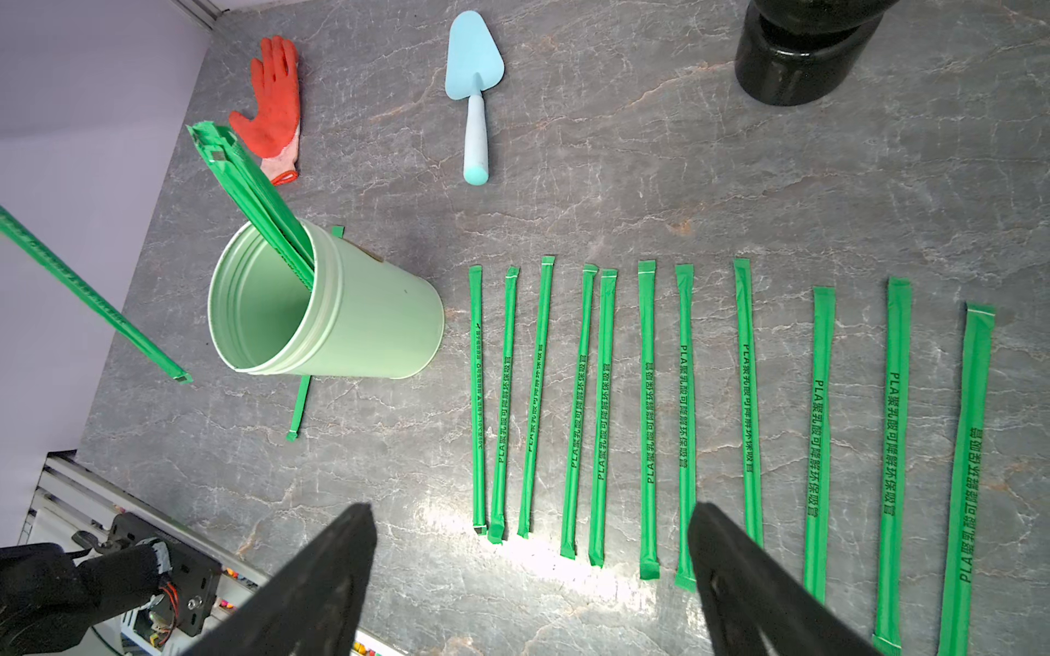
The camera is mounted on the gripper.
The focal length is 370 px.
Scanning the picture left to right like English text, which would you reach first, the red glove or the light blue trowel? The red glove.
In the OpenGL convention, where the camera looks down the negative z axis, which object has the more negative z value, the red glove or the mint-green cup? The red glove.
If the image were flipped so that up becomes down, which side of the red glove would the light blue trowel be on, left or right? Right.
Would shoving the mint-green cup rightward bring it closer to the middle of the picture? Yes.
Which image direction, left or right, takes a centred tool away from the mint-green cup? Right.
